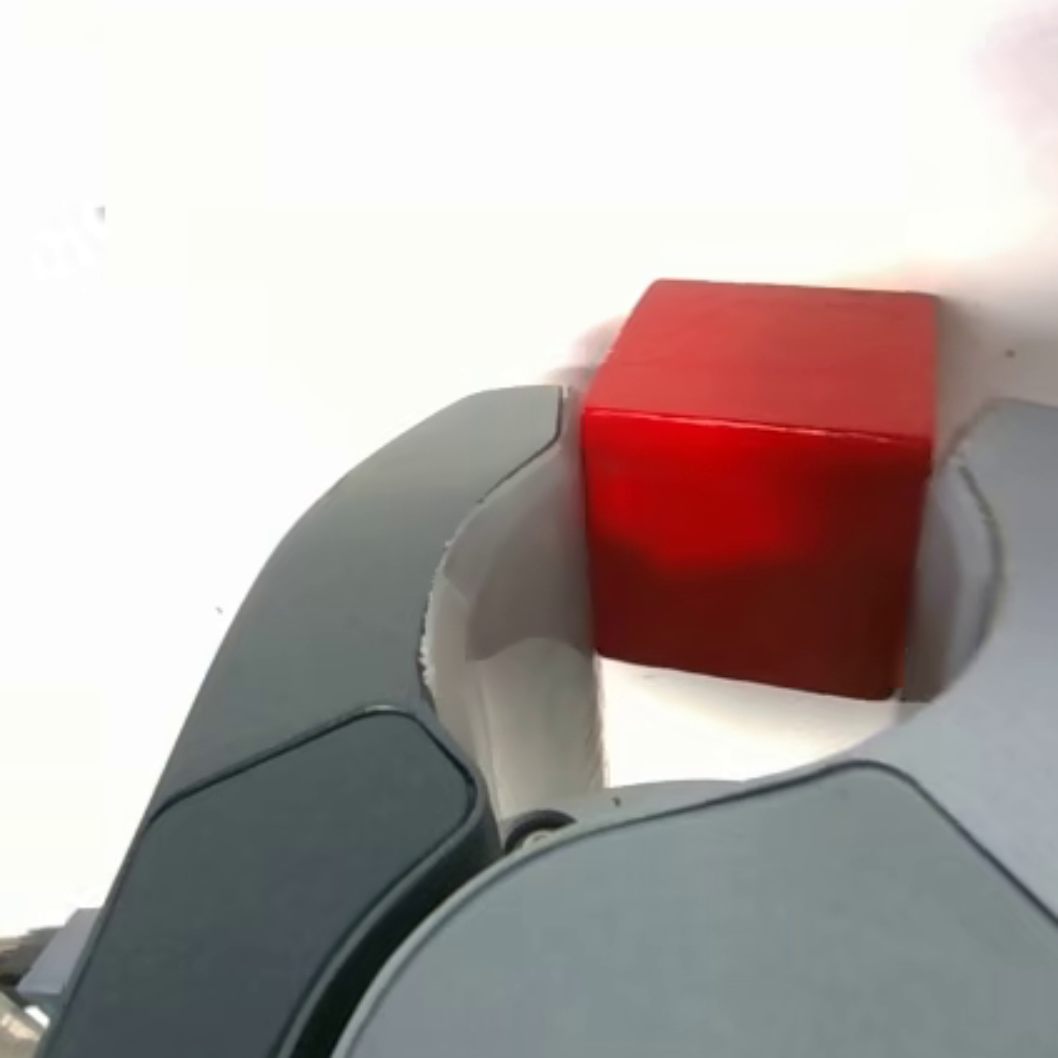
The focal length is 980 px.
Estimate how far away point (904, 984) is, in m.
0.051
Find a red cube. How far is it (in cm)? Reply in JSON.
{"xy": [764, 488], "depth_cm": 10.7}
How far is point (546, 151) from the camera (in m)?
0.138
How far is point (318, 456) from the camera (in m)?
0.184
